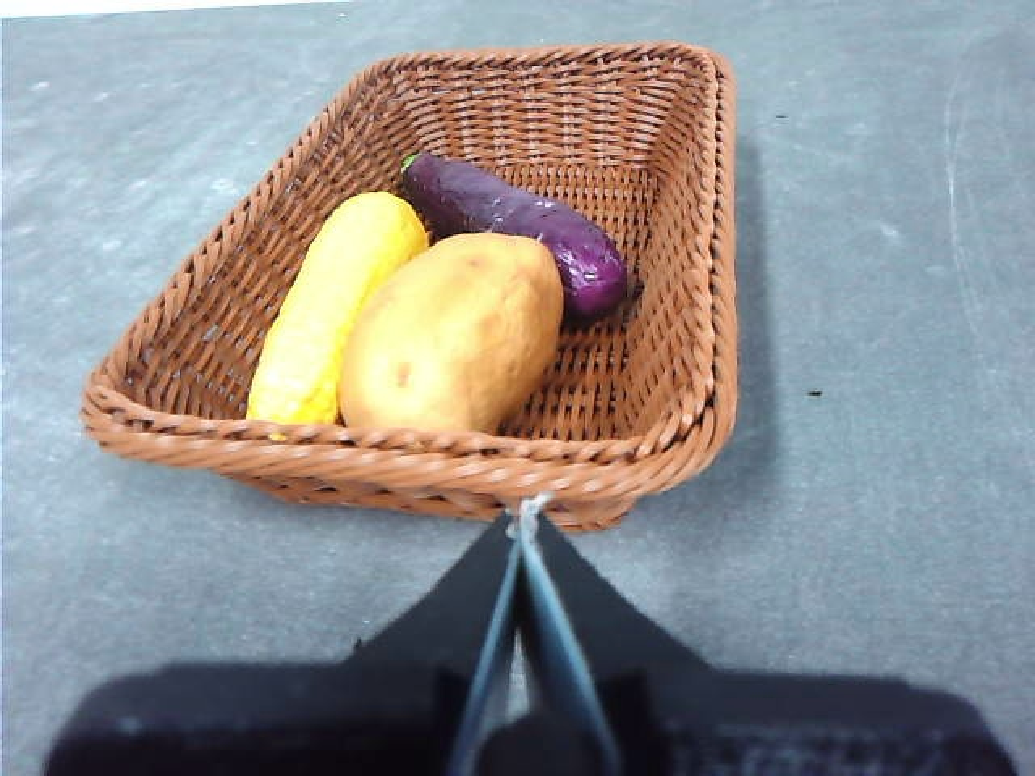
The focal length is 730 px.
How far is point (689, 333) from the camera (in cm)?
21.5
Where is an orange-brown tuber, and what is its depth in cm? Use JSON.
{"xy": [455, 332], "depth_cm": 22.1}
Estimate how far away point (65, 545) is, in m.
0.251
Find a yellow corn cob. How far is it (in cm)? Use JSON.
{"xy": [332, 298], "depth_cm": 26.0}
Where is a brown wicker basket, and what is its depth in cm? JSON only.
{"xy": [647, 180], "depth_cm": 38.2}
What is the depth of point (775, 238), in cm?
35.1
